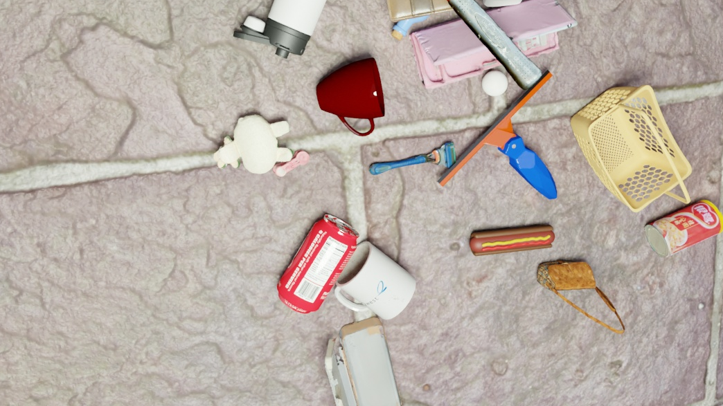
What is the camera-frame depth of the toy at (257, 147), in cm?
91.3
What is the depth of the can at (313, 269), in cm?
97.2
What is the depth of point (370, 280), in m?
0.97
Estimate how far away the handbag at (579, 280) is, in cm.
104.9
